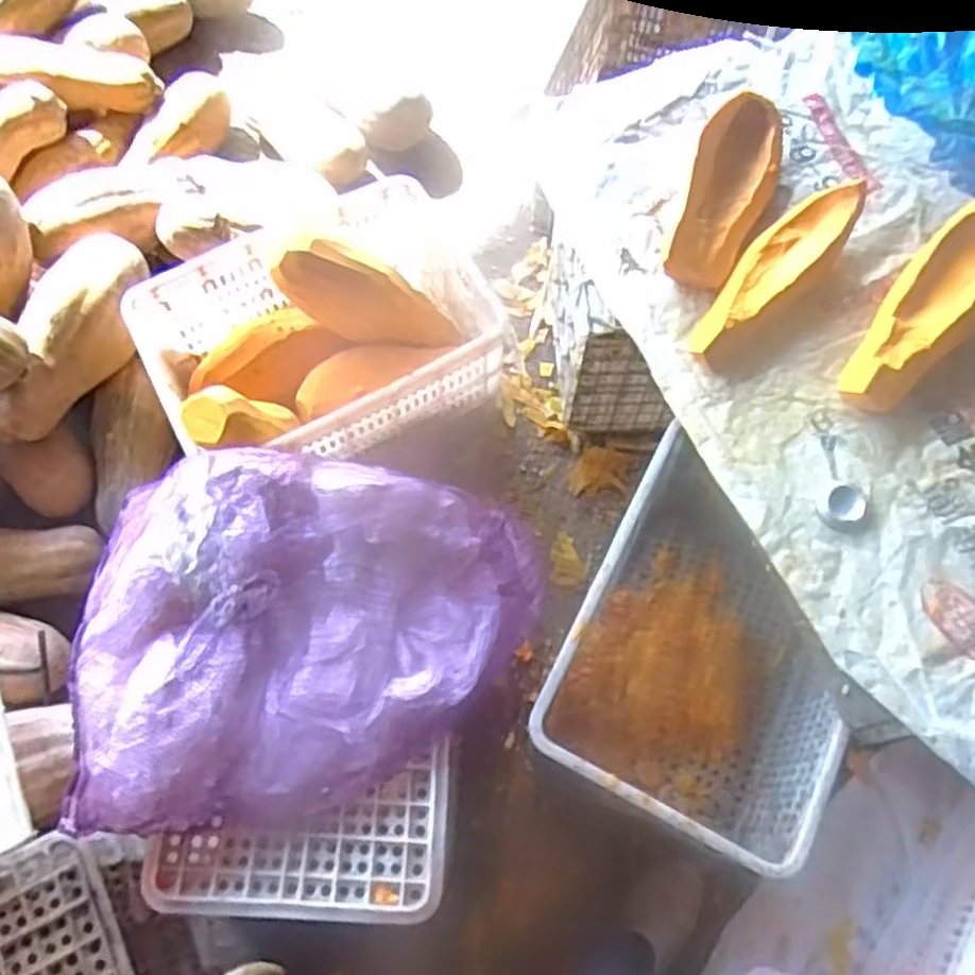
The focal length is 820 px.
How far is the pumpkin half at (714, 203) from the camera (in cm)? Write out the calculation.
Edges: (758, 93), (694, 290)
Real span: about 28.9 cm
Span in pixels = sqrt((758 - 694)^2 + (290 - 93)^2) = 207 px
Depth = focal length * real span / span in pixels = 820 * 28.9 / 207 = 114.5 cm
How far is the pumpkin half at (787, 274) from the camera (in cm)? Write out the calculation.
Edges: (692, 354), (866, 182)
Real span: about 33.4 cm
Span in pixels = sqrt((866 - 692)^2 + (354 - 182)^2) = 245 px
Depth = focal length * real span / span in pixels = 820 * 33.4 / 245 = 111.8 cm
